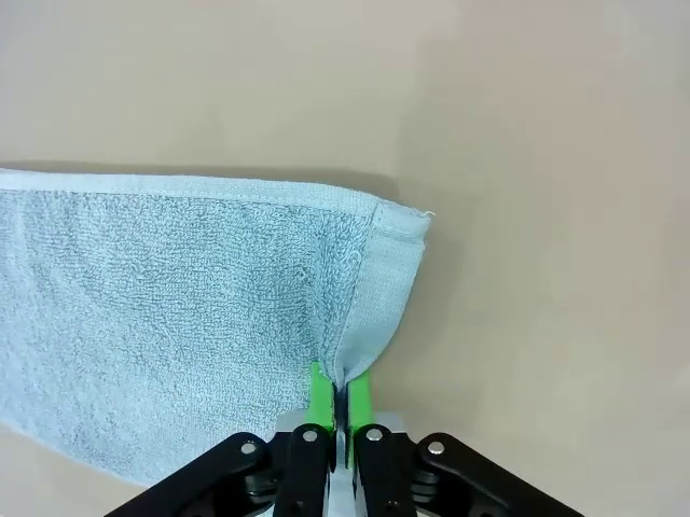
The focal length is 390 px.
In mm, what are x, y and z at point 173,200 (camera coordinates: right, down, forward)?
(-65, -25, 135)

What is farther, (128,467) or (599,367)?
(128,467)

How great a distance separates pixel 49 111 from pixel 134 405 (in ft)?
0.483

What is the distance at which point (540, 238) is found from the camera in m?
0.133

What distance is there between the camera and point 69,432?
182mm

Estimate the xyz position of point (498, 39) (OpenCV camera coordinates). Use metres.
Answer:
(0.053, -0.079, 0.112)

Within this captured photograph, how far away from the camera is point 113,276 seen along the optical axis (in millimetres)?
147

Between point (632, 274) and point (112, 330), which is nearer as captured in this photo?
point (632, 274)

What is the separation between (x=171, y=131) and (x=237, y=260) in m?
0.055

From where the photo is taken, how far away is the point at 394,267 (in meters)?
0.124

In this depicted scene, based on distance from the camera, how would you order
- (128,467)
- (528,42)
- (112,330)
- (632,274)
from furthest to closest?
1. (128,467)
2. (112,330)
3. (632,274)
4. (528,42)

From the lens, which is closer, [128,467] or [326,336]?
[326,336]

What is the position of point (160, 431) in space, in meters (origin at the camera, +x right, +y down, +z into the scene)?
(-0.094, 0.083, 0.169)

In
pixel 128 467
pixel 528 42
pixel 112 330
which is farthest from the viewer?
pixel 128 467

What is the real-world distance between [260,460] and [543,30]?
16.4 cm

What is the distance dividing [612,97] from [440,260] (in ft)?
0.311

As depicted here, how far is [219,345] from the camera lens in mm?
148

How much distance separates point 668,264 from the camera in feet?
0.432

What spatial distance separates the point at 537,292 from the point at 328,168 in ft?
0.302

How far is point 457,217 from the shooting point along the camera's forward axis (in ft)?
0.438

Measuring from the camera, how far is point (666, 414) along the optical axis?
0.515 feet

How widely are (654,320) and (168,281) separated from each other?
0.216 m

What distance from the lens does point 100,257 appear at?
144mm
